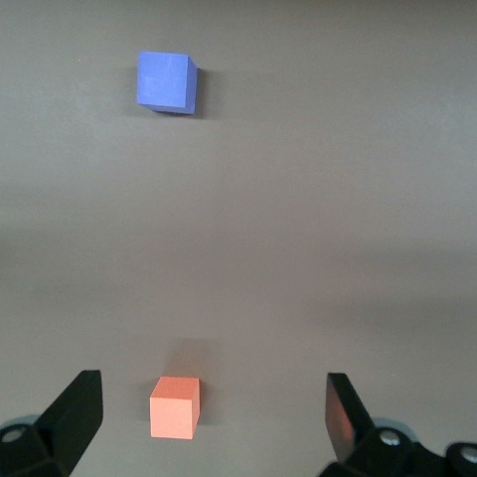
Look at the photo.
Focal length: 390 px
Q1. Would you agree or disagree that, from the camera's view, the orange block @ <175, 399> is not on the gripper's right?
A1. agree

Q2. Were the photo printed and hung upside down on a wall, which of the blue block @ <166, 75> or the orange block @ <175, 399> would be seen nearer the ceiling?
A2. the orange block

Q3. Which way, right or left, would I slide the gripper in a photo edit to move it away from the blue block @ <166, 75>?
A3. right

